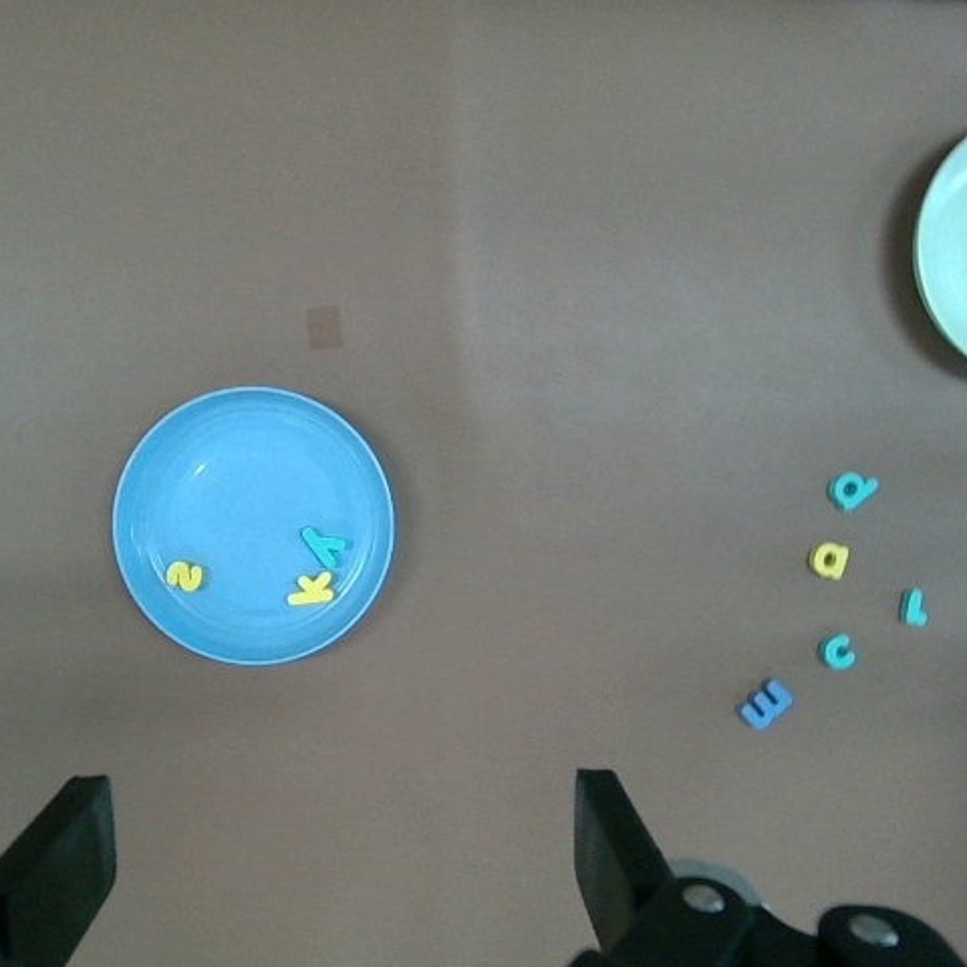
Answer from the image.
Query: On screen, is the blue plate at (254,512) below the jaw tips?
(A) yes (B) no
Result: B
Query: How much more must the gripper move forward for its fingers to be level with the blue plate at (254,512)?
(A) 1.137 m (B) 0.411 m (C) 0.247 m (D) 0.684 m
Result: B
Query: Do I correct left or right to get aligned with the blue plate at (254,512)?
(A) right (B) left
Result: B
